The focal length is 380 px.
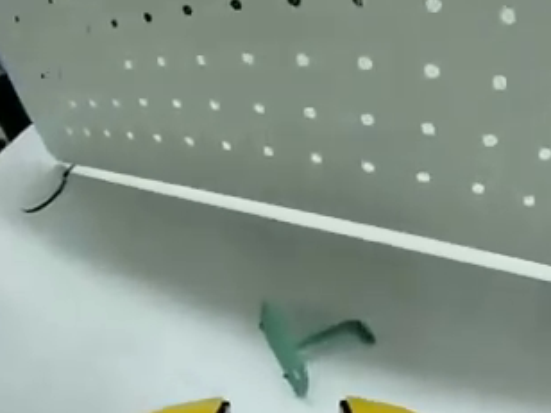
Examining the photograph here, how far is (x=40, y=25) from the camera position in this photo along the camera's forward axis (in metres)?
0.193

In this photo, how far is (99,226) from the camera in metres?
0.252

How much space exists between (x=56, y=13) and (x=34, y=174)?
0.209 m

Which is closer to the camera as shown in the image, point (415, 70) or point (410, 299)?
point (415, 70)

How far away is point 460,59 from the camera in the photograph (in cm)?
11.6

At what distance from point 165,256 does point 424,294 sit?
0.484 feet

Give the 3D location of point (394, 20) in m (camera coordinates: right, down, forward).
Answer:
(0.041, -0.066, 0.117)

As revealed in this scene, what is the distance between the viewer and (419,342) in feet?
0.504

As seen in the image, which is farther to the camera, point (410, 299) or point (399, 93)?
point (410, 299)

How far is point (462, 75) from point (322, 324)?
0.123 metres

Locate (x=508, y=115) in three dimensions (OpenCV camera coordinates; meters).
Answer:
(0.087, -0.035, 0.120)

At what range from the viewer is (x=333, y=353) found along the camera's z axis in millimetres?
158

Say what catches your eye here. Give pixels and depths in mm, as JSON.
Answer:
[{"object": "small green plastic hook assembly", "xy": [305, 342], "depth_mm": 164}]

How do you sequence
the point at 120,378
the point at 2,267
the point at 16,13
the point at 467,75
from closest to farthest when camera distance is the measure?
1. the point at 467,75
2. the point at 120,378
3. the point at 16,13
4. the point at 2,267

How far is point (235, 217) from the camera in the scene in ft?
0.760

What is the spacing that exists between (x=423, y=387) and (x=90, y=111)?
258 millimetres

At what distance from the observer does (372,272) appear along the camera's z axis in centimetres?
18.5

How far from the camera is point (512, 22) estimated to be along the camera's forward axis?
9.6 centimetres
